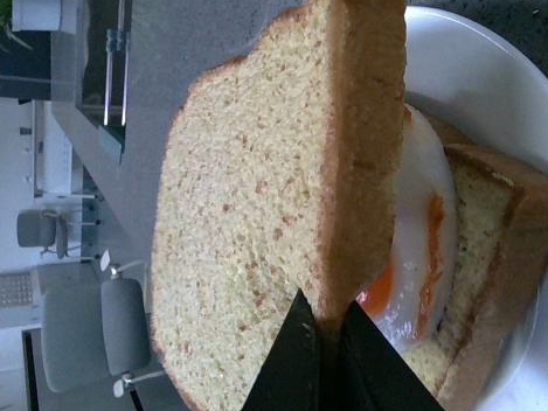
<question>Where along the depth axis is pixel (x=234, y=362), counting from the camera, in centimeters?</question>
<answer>12.9</answer>
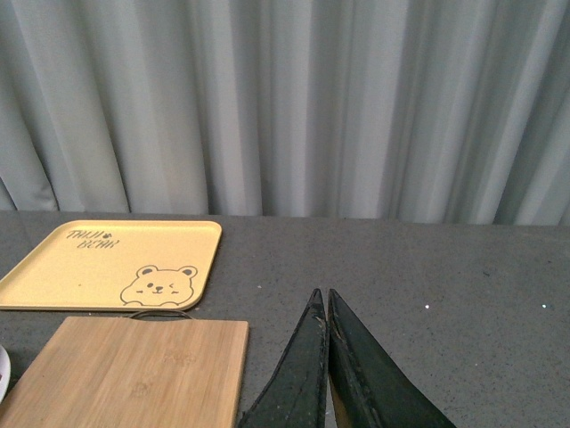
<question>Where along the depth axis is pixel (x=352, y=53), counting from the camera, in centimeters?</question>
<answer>59.5</answer>
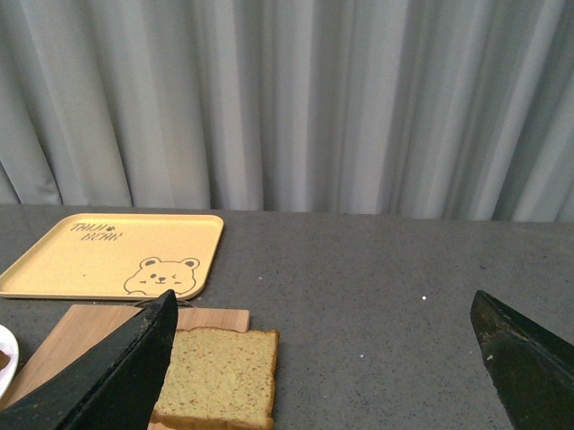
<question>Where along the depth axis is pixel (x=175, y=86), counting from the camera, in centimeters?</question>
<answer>61.0</answer>
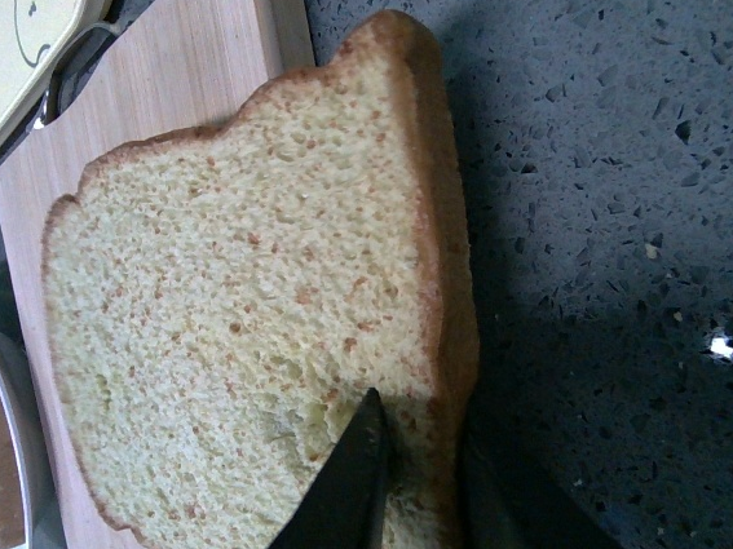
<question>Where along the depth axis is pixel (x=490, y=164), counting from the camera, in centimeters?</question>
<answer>10.1</answer>
